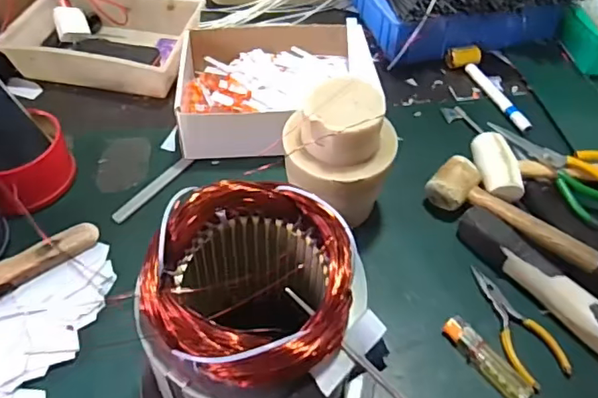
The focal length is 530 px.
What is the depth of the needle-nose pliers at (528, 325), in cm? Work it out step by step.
Opposite edges: (473, 266), (569, 377)
Physical span across the line of sight ≈ 13.7 cm
Span in pixels = √((569 − 473)² + (377 − 266)²) = 147 px
Distance = focal length × physical span / span in pixels = 530 × 13.7 / 147 = 49.4 cm
